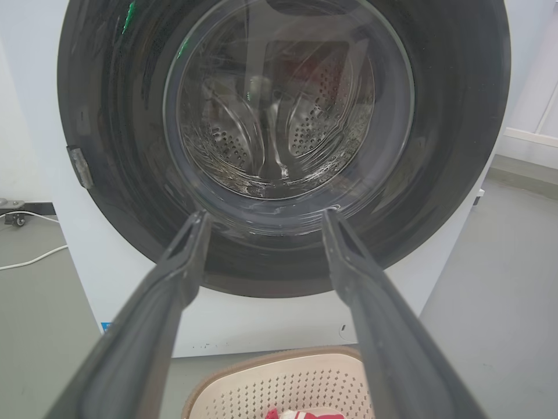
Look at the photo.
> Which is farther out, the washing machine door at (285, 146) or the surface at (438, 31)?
washing machine door at (285, 146)
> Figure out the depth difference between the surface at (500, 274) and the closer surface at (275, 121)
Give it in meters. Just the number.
0.477
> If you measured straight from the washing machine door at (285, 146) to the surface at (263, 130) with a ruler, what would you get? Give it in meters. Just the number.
0.041
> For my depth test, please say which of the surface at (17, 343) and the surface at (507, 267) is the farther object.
surface at (507, 267)
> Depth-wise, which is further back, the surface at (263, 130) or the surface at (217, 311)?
surface at (217, 311)
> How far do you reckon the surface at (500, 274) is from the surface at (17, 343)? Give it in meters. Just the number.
1.270
